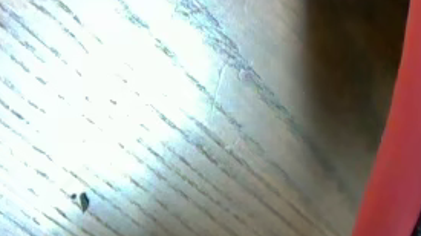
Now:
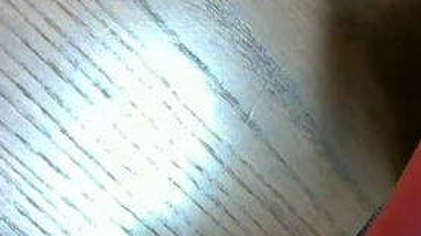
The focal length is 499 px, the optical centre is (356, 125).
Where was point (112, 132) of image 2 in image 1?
[12, 65]
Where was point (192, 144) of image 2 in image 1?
[102, 75]
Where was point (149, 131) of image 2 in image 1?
[52, 62]
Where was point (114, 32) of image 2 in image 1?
out of view
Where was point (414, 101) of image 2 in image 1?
[342, 18]
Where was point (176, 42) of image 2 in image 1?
out of view
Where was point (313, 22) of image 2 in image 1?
out of view
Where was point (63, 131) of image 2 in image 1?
out of view
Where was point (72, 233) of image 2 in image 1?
out of view
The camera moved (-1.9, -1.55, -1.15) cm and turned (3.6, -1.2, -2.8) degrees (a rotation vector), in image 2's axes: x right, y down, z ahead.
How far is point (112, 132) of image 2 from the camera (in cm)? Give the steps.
Same point in image 1: (12, 65)
Lens distortion: too large to triangulate
Estimated depth: about 15.9 cm
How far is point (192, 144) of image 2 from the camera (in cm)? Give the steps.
Same point in image 1: (102, 75)
Lens distortion: small
With the camera's turn undone = (102, 75) rotated by (-3.6, 1.2, 2.8) degrees = (118, 95)
Disparity in x = 118 - 192 = -74 px
Pixels from centre = 118 - 356 = -238 px
Depth = (focal length * move right - pixels from centre * move ahead) / disparity = (499 * (-1.9) - (-238) * (-1.15)) / (-74) = (-948.1 - 273.7) / (-74) = -1221.8 / (-74) = 16.5 cm
